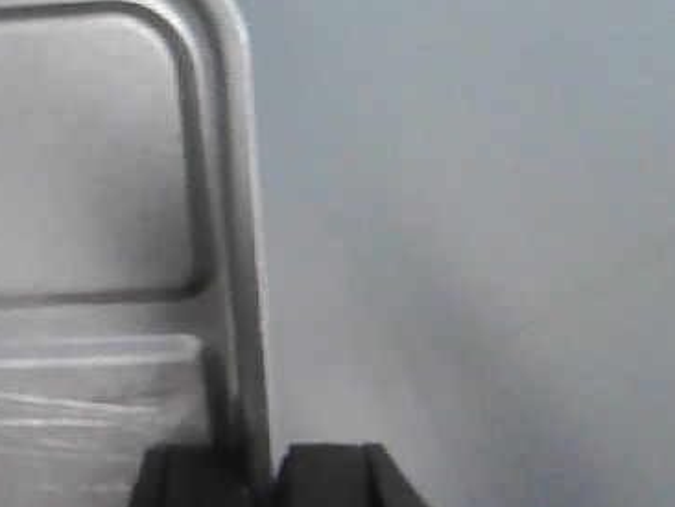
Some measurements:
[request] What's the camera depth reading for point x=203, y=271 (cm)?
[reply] 10.7 centimetres.
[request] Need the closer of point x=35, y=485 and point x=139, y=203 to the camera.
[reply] Point x=139, y=203.
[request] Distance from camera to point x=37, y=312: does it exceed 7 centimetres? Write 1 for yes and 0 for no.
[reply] 1
